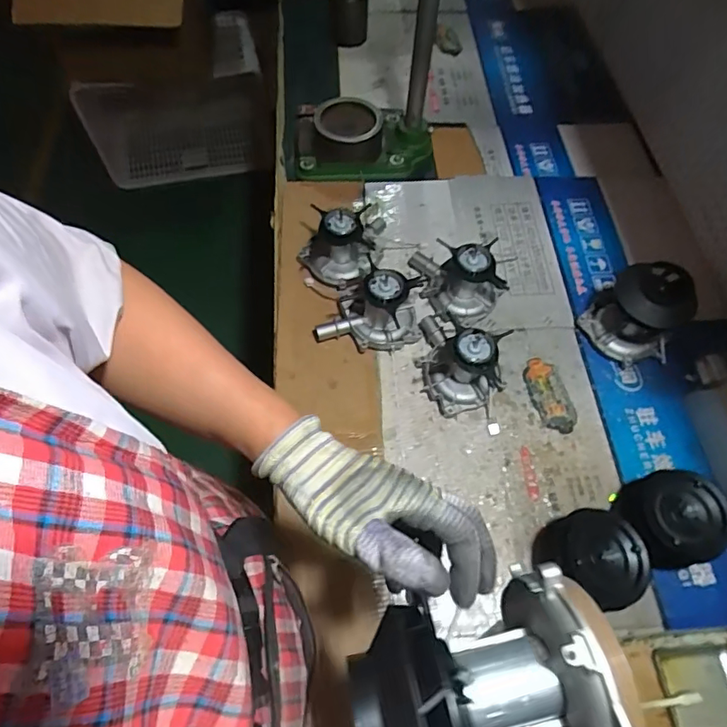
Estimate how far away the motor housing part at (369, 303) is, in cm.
74.4
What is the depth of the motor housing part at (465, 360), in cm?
71.0
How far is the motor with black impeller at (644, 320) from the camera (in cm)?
73.2
